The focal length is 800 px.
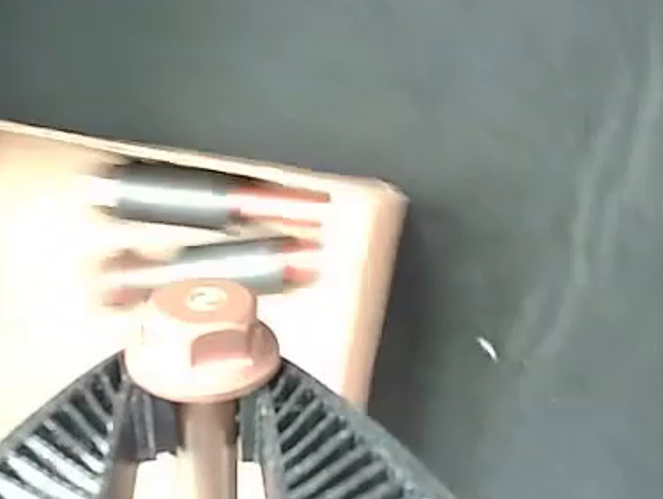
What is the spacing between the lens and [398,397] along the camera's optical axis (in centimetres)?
22.1

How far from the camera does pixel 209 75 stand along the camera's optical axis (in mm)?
226

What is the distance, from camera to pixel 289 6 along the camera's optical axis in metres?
0.22

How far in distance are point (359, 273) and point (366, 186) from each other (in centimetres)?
2.4

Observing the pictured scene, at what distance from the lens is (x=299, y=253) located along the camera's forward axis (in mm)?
224

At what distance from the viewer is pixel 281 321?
22.5 centimetres

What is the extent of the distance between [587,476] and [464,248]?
0.07 metres

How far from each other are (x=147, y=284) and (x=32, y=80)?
0.234 feet

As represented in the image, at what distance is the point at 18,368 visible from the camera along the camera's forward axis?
245mm

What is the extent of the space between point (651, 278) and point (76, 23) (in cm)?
17.3

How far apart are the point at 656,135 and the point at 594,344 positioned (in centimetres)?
5.4

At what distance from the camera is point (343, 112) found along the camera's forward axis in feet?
0.72

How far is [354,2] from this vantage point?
217 millimetres

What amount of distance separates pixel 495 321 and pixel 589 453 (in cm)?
4.0

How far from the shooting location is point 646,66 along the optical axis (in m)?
0.20

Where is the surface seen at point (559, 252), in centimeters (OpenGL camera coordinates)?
(5.8, -0.1, -21.0)

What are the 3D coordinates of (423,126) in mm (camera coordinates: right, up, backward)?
(24, 32, -215)

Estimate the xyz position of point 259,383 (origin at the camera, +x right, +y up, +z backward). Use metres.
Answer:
(-0.011, -0.019, -0.117)
